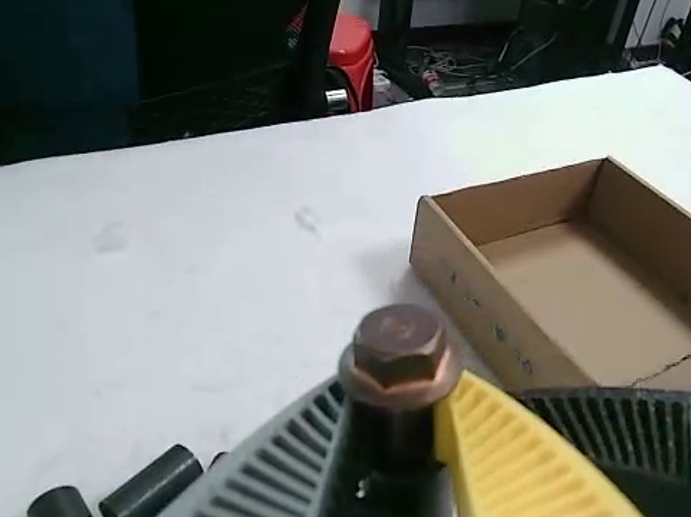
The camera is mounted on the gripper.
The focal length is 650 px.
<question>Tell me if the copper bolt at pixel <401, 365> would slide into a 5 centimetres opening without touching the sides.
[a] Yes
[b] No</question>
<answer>a</answer>
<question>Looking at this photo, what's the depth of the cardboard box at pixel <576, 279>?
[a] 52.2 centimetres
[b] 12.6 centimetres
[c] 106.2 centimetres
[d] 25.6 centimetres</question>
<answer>a</answer>
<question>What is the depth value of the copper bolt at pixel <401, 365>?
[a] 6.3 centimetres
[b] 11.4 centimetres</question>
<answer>b</answer>
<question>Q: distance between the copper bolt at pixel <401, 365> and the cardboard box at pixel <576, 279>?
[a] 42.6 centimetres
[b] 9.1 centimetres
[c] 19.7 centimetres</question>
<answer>a</answer>
